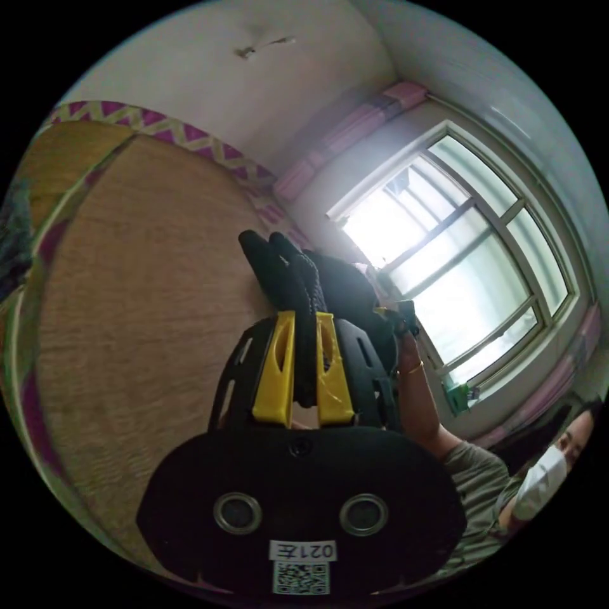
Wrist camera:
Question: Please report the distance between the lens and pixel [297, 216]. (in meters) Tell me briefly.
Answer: About 1.9 m from the camera.

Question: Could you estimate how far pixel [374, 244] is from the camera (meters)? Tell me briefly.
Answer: Roughly 1.8 m.

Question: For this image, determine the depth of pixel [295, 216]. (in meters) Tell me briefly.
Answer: 2.0 m or so.

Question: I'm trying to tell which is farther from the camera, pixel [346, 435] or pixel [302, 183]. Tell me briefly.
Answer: Pixel [302, 183], by depth.

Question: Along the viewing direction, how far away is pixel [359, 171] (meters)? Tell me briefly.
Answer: Close to 1.5 m.

